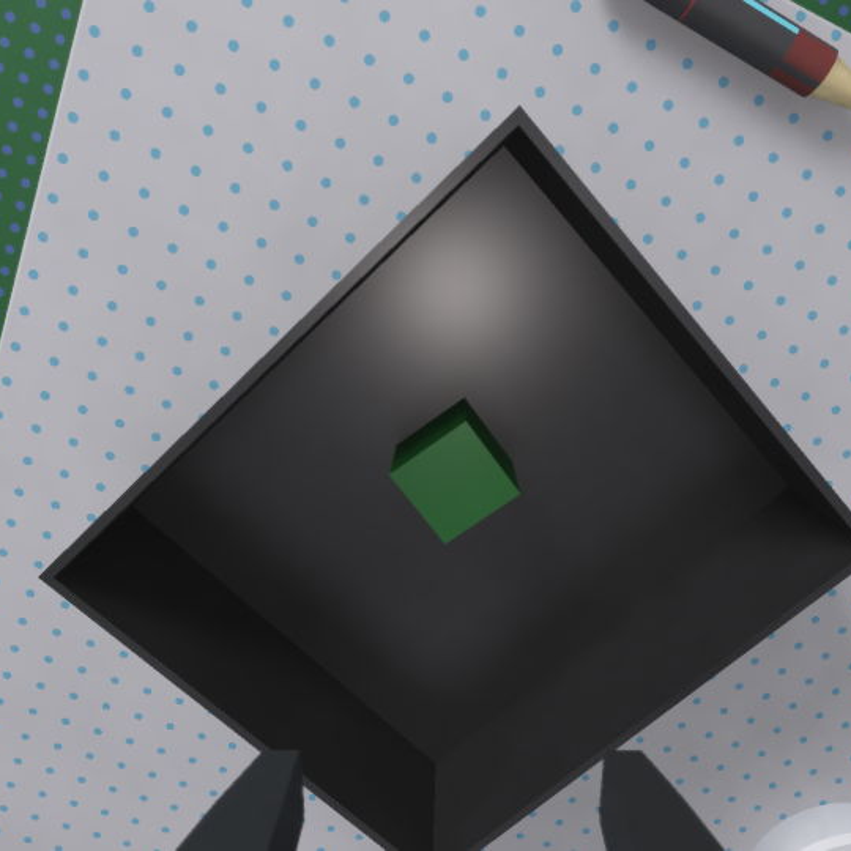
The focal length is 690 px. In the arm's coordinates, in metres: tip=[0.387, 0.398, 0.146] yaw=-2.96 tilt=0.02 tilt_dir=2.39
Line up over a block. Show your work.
Block: at (454, 471)
Going straight down, the gripper lands at: (453, 475)
Gap right in the picture ≈ 0.000 m
Gap up in the picture ≈ 0.001 m
Picture right, in the arm's axes = (cos(yaw), sin(yaw)) = (cos(-2.96), sin(-2.96)) = (-0.984, -0.181)
Picture up, in the arm's axes = (-sin(yaw), cos(yaw)) = (0.181, -0.984)
Move = gap right × picture right + gap up × picture up = 0.000 × (-0.984, -0.181) + 0.001 × (0.181, -0.984) = (0.000, -0.001) m
New position = tip + move = (0.387, 0.398) + (0.000, -0.001) = (0.387, 0.397) m
Length of the move = √(0.000² + (-0.001)²) = 0.001 m
Lined up before the move (within 0.02 m)? 0.001 < 0.02, so yes
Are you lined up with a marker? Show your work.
Marker: at (777, 51)
Going straight down, the gripper lands at: (453, 475)
Gap right in the picture ≈ 0.107 m
Gap up in the picture ≈ 0.143 m
Picture right, in the arm's axes = (cos(yaw), sin(yaw)) = (cos(-2.96), sin(-2.96)) = (-0.984, -0.181)
Picture up, in the arm's axes = (-sin(yaw), cos(yaw)) = (0.181, -0.984)
Move = gap right × picture right + gap up × picture up = 0.107 × (-0.984, -0.181) + 0.143 × (0.181, -0.984) = (-0.079, -0.160) m
New position = tip + move = (0.387, 0.398) + (-0.079, -0.160) = (0.308, 0.238) m
Length of the move = √((-0.079)² + (-0.160)²) = 0.178 m
Lined up (within 0.02 m)? 0.178 ≥ 0.02, so no
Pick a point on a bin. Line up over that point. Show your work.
Bin: at (525, 599)
Going straight down, the gripper lands at: (453, 475)
Gap right in the picture ≈ 0.032 m
Gap up in the picture ≈ -0.071 m
Picture right, in the arm's axes = (cos(yaw), sin(yaw)) = (cos(-2.96), sin(-2.96)) = (-0.984, -0.181)
Picture up, in the arm's axes = (-sin(yaw), cos(yaw)) = (0.181, -0.984)
Move = gap right × picture right + gap up × picture up = 0.032 × (-0.984, -0.181) + (-0.071) × (0.181, -0.984) = (-0.044, 0.064) m
New position = tip + move = (0.387, 0.398) + (-0.044, 0.064) = (0.343, 0.462) m
Length of the move = √((-0.044)² + 0.064²) = 0.078 m
Lined up before the move (within 0.02 m)? 0.078 ≥ 0.02, so no
